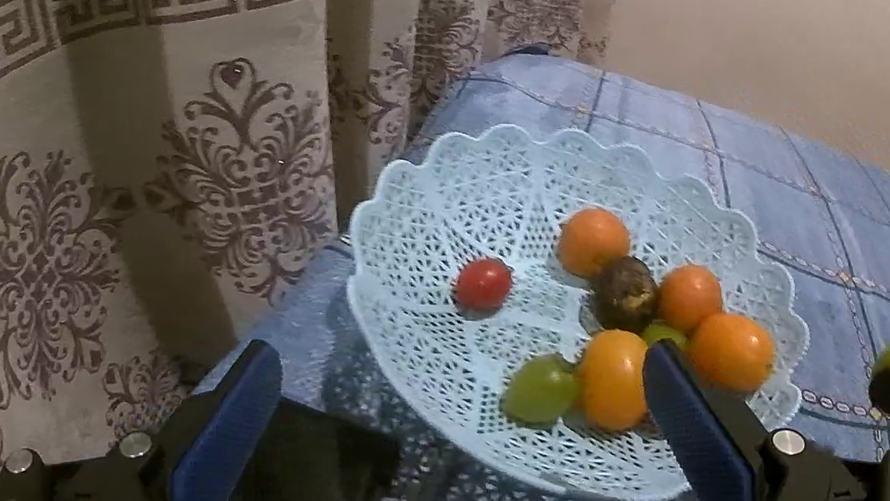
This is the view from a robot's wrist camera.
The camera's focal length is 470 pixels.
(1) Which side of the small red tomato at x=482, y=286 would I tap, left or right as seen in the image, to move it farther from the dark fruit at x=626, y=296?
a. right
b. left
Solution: a
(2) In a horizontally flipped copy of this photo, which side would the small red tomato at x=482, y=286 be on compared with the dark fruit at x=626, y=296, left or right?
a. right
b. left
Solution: a
